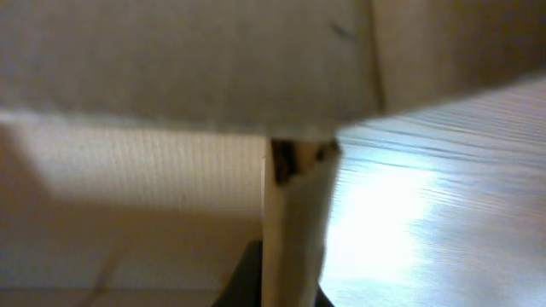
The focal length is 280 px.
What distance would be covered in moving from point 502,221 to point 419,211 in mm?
68

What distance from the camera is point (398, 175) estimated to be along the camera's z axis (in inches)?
6.71

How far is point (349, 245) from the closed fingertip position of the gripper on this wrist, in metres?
0.12

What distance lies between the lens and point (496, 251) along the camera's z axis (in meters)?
0.21

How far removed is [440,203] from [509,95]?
0.08 meters

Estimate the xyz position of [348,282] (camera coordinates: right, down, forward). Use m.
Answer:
(0.059, 0.102, 0.219)

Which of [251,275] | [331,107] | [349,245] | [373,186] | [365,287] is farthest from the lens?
[365,287]

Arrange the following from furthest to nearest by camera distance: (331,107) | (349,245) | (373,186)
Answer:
(349,245) → (373,186) → (331,107)

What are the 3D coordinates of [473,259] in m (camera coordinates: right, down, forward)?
(0.157, 0.083, 0.216)

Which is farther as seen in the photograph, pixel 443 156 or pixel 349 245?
pixel 349 245

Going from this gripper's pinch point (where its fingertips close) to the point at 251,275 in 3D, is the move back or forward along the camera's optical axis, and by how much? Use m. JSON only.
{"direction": "back", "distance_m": 0.028}

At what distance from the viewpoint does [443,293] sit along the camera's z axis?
0.24 meters

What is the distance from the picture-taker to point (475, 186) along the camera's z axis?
0.18 metres

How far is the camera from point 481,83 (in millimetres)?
147

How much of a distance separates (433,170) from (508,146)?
0.148ft

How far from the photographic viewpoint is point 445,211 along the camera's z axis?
0.618 ft

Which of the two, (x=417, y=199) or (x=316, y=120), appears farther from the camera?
(x=417, y=199)

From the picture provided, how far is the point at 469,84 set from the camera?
0.15 m

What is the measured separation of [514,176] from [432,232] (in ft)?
0.21

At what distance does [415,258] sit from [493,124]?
112 millimetres

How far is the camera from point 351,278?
0.711ft

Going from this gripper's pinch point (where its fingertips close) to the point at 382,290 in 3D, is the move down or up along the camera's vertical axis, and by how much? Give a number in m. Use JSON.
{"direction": "down", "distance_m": 0.079}

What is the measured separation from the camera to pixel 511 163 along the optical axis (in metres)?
0.17

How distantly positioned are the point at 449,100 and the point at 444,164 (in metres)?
0.04

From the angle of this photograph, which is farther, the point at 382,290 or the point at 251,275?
the point at 382,290

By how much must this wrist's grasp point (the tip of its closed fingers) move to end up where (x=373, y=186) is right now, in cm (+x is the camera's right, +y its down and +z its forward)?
(6.3, -1.4, 7.8)

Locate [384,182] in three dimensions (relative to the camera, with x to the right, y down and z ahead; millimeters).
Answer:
(69, 18, 173)
